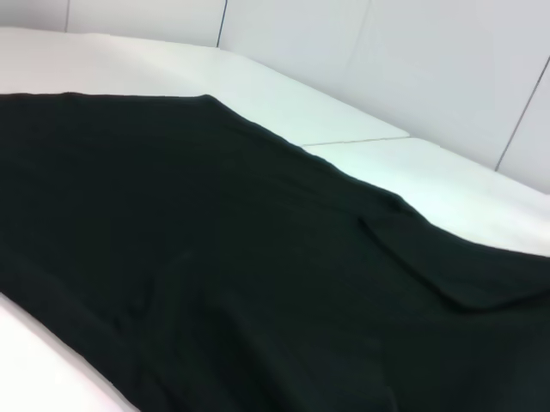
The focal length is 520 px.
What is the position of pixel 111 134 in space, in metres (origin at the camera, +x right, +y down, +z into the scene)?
(-0.188, -0.089, 0.626)

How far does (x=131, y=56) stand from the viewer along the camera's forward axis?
39.07 inches

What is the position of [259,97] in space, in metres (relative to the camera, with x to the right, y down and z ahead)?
(-0.019, -0.212, 0.991)

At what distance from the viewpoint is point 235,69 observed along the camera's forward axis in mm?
1145

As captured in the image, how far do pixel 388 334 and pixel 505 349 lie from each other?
102mm

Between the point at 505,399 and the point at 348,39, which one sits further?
the point at 348,39

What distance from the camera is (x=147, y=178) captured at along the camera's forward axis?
547 millimetres

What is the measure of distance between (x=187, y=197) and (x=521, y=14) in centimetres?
72.7

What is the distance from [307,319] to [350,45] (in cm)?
87.3

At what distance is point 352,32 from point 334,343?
89.8 cm

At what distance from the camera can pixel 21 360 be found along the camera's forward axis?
290 millimetres

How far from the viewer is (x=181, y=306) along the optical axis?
36.4 cm

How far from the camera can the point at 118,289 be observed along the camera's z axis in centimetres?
36.7

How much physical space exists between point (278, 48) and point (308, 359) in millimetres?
1024

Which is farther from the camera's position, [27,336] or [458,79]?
[458,79]

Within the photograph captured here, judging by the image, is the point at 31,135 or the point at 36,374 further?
the point at 31,135

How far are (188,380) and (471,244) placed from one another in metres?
0.404

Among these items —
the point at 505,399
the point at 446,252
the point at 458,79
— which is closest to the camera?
the point at 505,399

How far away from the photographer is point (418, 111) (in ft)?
3.489

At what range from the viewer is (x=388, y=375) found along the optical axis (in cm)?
35.9

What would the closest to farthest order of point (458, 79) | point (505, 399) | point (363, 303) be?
point (505, 399), point (363, 303), point (458, 79)

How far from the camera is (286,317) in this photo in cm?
38.6

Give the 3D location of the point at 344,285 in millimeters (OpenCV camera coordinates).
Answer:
(64, 65, 447)
